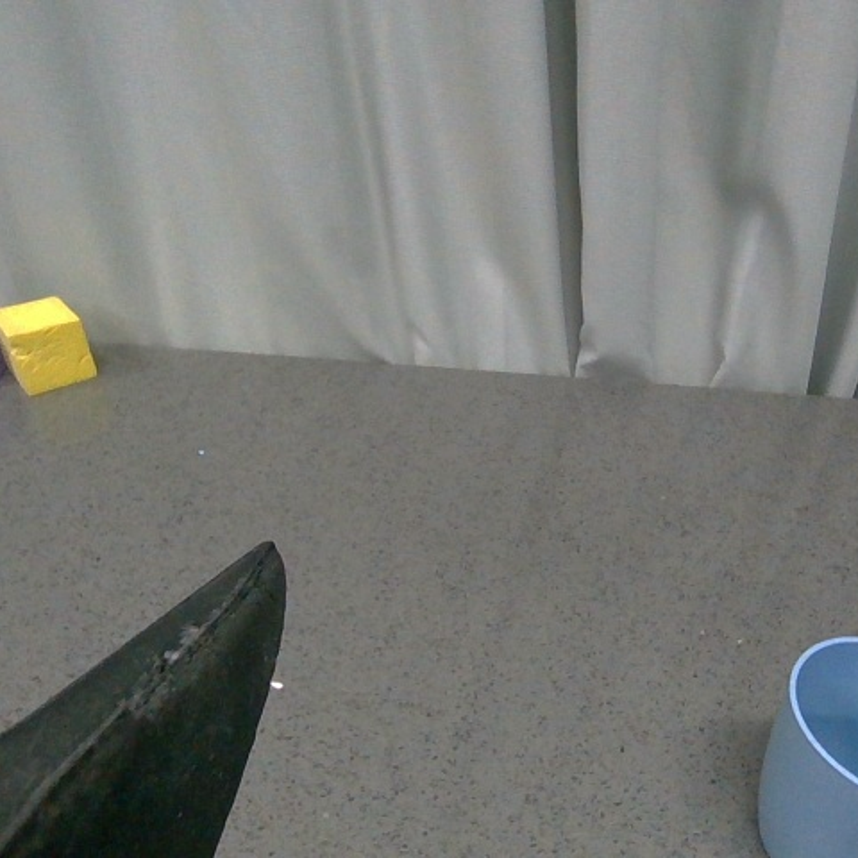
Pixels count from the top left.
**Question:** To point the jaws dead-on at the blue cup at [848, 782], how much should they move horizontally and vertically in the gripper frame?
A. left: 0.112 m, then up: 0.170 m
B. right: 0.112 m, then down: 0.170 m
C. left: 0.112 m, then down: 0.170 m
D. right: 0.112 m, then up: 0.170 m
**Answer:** B

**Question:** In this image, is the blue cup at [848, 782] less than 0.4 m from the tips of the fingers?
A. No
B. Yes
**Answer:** B

